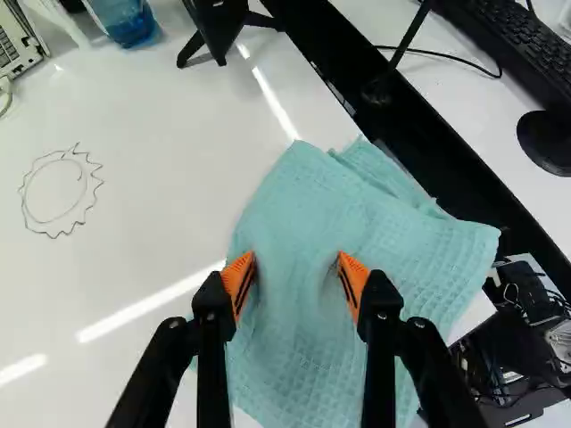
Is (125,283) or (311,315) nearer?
(311,315)

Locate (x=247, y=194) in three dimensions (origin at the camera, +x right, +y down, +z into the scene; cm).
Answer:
(-5.0, -3.0, 23.1)

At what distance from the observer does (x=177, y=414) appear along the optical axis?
0.576ft

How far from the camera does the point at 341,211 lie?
0.674 ft

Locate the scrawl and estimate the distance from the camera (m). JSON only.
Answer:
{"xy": [60, 193], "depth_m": 0.232}

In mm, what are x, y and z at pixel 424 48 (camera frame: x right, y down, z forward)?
(176, -234, 281)

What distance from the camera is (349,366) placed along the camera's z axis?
0.581 ft

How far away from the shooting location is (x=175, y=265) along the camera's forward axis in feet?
0.688

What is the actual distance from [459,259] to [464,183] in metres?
0.119

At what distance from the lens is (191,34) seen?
0.301 meters

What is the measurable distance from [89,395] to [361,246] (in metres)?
0.275

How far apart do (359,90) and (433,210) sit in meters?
0.192

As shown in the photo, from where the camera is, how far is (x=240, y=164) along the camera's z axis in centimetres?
24.1

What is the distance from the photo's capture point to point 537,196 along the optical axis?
221mm

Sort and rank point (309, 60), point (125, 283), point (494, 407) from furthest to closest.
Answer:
point (494, 407) > point (309, 60) > point (125, 283)

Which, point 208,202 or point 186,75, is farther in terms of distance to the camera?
point 186,75

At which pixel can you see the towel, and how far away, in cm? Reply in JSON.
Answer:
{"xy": [312, 196], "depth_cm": 21.2}

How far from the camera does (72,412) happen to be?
174mm

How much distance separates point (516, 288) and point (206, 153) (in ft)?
3.409
